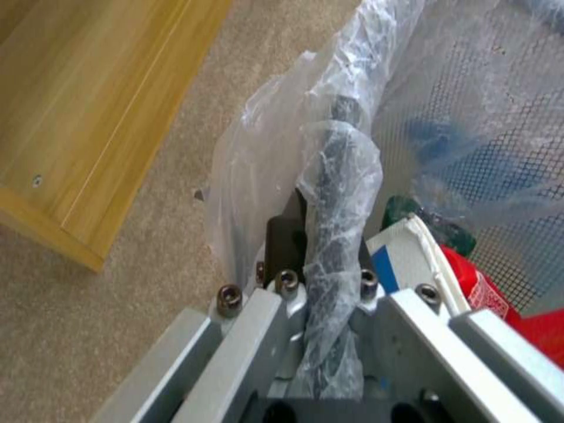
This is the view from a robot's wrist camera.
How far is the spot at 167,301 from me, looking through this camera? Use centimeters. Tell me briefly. The distance from the camera to the spot at 167,301 is 38.8 cm.
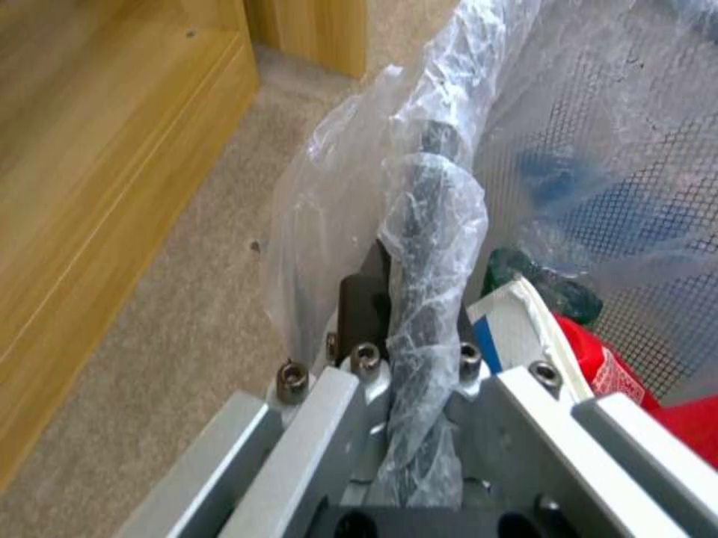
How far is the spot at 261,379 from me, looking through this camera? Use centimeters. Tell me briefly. The distance from the camera to the spot at 261,379 is 41.1 cm.
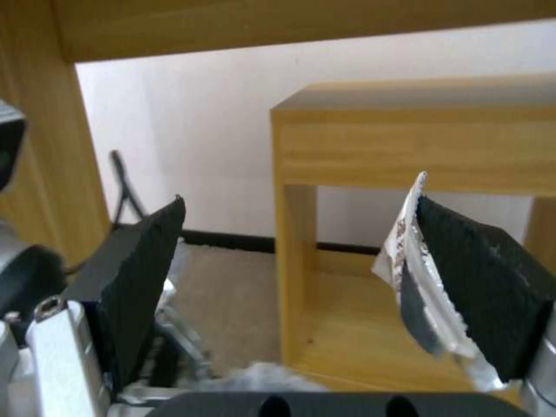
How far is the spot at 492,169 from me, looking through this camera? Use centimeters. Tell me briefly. The distance from the camera to the spot at 492,169 is 34.7 cm.
